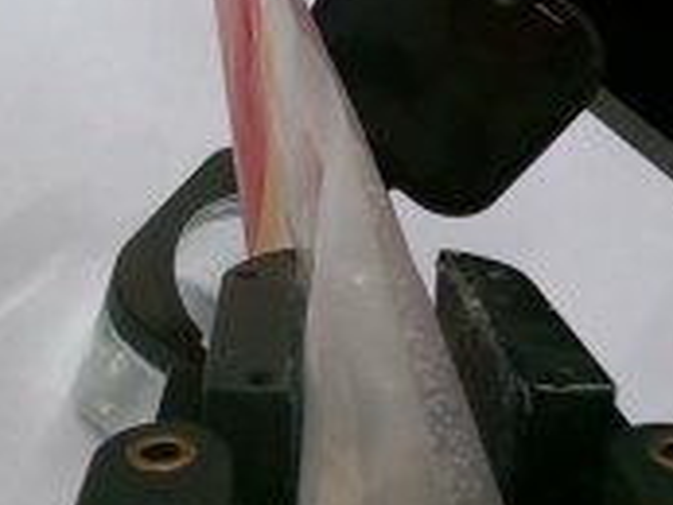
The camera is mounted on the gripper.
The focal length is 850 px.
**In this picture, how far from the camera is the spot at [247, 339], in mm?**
Approximately 87 mm

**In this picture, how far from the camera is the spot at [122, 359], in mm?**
Approximately 235 mm

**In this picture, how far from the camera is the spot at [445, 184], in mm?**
Approximately 246 mm

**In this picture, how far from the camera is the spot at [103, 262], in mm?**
Approximately 306 mm

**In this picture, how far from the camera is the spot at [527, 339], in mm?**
Approximately 87 mm

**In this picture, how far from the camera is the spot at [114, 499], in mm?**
Approximately 67 mm

